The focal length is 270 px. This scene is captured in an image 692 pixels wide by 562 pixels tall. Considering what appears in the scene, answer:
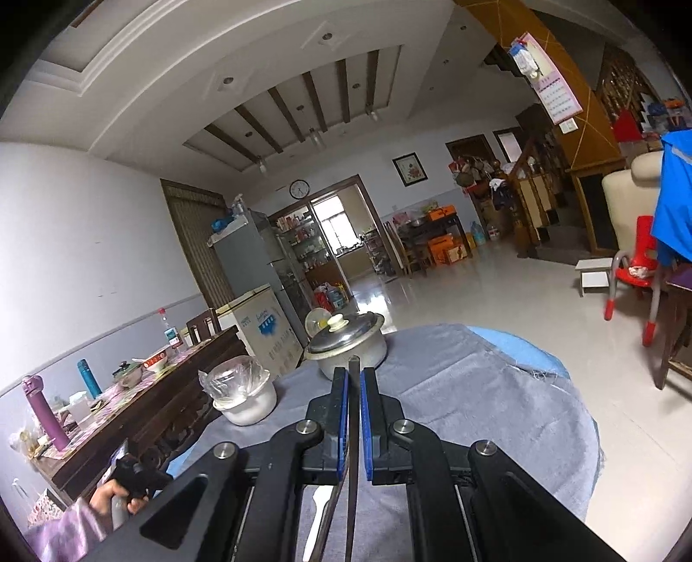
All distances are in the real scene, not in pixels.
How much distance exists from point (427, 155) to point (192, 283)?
4376mm

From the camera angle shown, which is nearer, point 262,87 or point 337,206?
point 262,87

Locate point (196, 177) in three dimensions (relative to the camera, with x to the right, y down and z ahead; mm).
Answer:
(-2108, -1741, 2882)

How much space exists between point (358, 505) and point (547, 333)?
1.548 metres

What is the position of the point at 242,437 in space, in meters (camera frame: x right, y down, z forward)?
(-0.259, 0.317, 0.543)

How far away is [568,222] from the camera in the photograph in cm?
208.9

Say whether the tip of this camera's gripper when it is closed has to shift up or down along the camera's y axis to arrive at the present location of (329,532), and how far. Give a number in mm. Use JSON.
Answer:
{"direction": "down", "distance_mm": 246}

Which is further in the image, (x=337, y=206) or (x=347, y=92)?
(x=337, y=206)

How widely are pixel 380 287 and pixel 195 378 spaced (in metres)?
3.929

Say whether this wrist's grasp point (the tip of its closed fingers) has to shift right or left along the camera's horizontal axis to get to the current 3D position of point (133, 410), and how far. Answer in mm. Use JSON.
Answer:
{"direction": "left", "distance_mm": 541}

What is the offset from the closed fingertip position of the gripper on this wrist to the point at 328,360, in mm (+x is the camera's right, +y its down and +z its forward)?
(-52, 93, 479)

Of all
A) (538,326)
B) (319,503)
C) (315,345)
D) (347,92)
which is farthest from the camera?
(347,92)

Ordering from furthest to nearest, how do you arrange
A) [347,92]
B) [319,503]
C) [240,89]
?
[347,92] → [240,89] → [319,503]

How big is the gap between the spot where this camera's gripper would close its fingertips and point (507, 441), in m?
0.277

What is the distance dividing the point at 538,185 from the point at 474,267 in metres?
1.426

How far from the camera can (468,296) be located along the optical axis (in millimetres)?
2428

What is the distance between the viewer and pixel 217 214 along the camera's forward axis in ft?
11.244

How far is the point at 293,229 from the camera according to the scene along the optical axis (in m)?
4.710

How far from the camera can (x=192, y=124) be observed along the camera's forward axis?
1.807m

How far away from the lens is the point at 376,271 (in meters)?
5.119

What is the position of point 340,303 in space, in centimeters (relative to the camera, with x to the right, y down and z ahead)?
(-17.0, -3.2, 440.5)

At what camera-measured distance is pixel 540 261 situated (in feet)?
7.554

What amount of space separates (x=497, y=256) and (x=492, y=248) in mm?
615

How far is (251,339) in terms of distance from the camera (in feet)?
6.253

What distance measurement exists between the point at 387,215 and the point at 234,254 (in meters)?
2.772

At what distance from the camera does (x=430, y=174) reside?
14.174ft

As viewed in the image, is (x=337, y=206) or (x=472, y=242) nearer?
(x=472, y=242)
